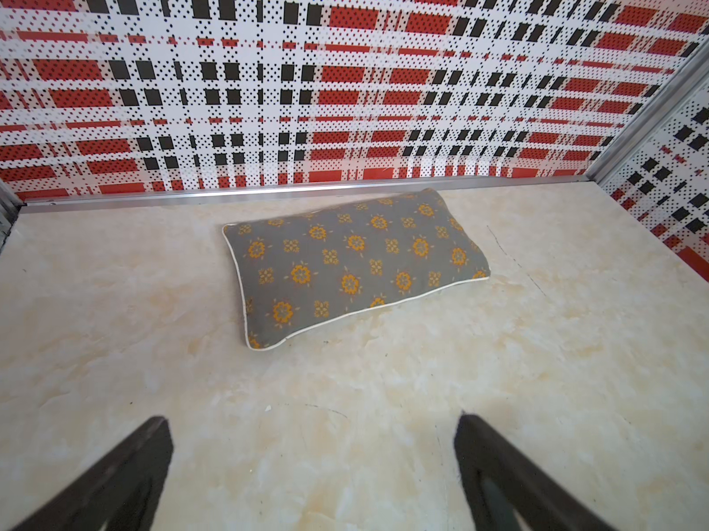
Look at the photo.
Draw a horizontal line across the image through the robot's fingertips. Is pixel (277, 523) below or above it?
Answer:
Below
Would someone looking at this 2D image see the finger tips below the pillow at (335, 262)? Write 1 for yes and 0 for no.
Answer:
1
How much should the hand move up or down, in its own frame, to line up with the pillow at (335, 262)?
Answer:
Down by 8.2 centimeters
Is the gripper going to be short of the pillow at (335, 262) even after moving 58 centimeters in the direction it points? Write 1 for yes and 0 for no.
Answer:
0
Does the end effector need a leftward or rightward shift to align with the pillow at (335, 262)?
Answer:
Right
